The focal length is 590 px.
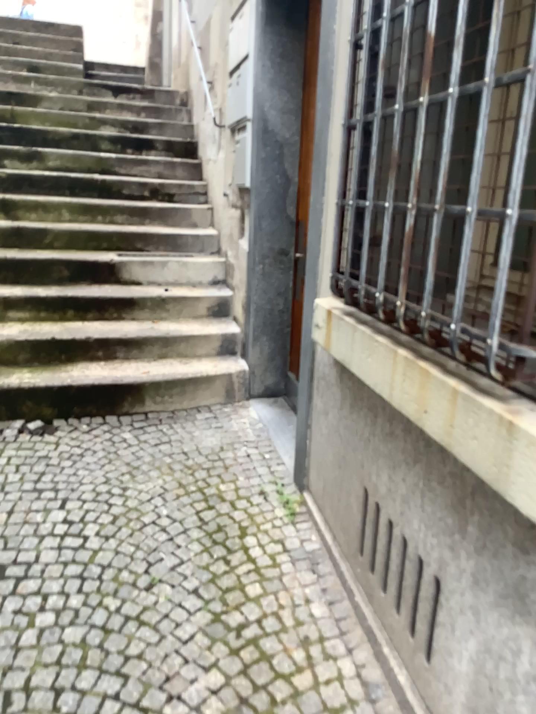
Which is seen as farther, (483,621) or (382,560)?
(382,560)

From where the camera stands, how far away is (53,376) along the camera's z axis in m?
2.87

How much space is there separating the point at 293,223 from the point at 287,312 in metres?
0.46

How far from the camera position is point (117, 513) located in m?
2.15

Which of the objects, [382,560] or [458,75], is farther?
[382,560]

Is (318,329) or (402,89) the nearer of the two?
(402,89)

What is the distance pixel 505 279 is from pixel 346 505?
107 cm

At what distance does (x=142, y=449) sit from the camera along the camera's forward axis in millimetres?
2643

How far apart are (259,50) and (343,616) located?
2.59 metres

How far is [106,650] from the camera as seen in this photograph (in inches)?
61.7

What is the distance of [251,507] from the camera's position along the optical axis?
2189 mm

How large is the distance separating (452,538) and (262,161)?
234cm

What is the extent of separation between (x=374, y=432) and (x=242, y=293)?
197cm

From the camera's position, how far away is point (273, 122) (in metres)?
2.95

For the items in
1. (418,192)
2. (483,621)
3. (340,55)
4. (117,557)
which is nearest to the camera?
(483,621)

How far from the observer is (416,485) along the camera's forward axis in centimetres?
135

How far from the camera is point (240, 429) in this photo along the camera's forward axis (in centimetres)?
288

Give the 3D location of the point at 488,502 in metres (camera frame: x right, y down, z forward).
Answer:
(0.41, 0.28, 1.07)

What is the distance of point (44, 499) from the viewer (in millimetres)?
2219

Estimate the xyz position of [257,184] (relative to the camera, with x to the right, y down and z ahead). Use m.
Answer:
(-0.05, -0.88, 3.12)

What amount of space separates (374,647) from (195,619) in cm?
50

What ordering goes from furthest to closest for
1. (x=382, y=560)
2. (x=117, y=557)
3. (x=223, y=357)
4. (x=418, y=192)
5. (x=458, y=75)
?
1. (x=223, y=357)
2. (x=117, y=557)
3. (x=382, y=560)
4. (x=418, y=192)
5. (x=458, y=75)

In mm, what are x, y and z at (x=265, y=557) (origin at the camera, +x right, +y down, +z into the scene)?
(-6, 686, 1924)
